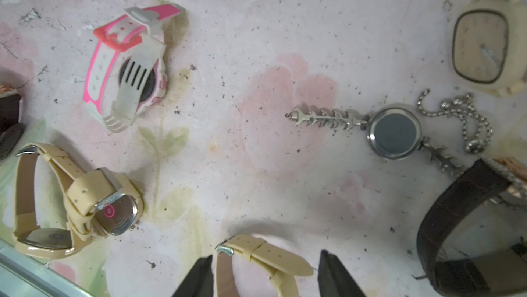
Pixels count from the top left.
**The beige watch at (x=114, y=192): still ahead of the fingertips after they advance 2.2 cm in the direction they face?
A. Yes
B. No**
A

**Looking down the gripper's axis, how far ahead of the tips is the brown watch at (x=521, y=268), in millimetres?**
12 mm

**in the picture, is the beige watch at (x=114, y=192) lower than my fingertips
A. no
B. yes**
A

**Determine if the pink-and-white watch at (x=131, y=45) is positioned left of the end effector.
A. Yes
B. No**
A

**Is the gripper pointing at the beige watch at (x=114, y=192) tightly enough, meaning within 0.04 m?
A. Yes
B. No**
B

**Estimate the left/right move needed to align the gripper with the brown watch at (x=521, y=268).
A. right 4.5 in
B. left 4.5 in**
A

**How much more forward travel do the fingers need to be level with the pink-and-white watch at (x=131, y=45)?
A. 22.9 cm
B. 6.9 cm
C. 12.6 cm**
B

